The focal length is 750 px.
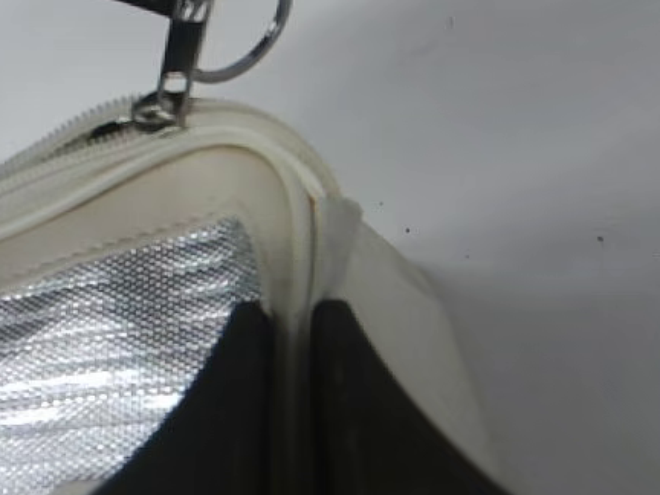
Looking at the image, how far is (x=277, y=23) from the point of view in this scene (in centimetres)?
30.2

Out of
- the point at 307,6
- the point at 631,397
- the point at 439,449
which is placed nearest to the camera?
the point at 439,449

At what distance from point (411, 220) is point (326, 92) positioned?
65 mm

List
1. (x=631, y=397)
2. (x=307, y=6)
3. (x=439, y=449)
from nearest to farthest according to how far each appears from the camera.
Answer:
(x=439, y=449), (x=631, y=397), (x=307, y=6)

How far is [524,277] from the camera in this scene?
238 millimetres

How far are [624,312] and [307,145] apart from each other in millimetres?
123

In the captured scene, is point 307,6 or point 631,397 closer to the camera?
point 631,397

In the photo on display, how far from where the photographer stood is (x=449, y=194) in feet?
0.84

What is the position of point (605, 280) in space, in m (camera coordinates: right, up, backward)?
(0.083, -0.010, -0.230)

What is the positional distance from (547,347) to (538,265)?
0.085 feet

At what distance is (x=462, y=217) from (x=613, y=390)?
0.07 m

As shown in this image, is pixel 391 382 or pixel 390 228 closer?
pixel 391 382

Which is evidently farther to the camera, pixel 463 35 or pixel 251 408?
pixel 463 35

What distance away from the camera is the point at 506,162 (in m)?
0.25

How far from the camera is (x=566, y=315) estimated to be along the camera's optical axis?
0.23m

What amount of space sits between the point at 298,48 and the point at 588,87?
112mm

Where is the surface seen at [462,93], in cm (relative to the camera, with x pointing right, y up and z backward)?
(4.7, 5.5, -26.6)

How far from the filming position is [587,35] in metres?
0.26

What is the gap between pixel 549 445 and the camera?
22.2 centimetres

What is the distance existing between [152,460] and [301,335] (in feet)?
0.14

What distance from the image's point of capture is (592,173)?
241 millimetres

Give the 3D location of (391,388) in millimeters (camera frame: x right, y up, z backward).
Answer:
(7, -17, -92)

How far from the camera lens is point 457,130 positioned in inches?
10.33
